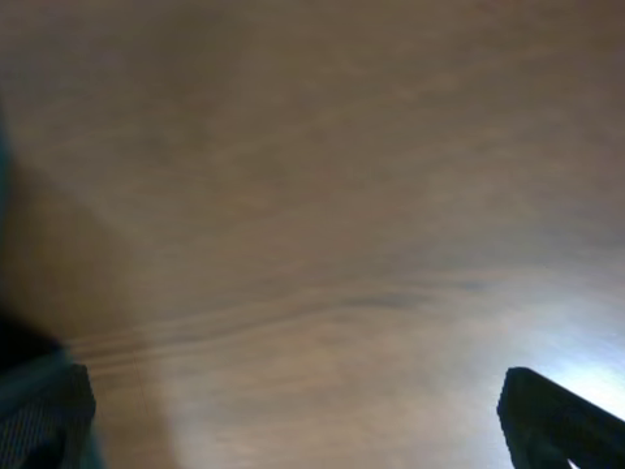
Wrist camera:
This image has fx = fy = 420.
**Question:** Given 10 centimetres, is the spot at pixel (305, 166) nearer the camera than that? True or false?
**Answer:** False.

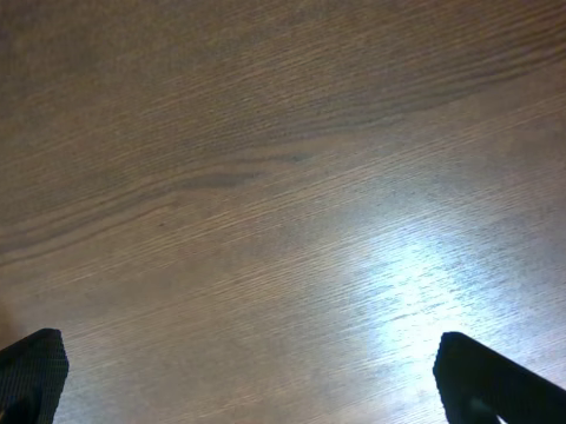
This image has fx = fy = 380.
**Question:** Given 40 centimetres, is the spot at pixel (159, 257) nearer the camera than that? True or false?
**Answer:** True.

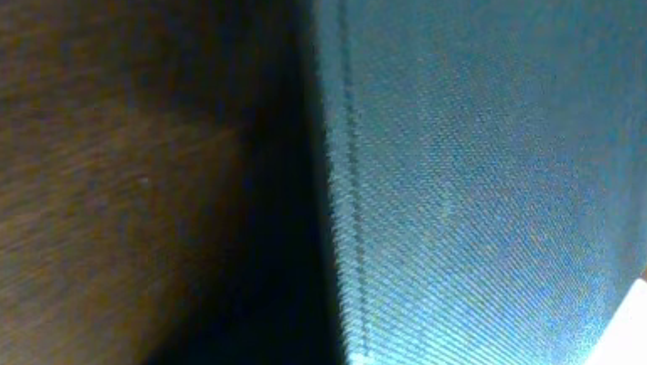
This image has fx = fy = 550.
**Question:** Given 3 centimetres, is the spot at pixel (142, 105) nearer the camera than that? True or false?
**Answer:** False.

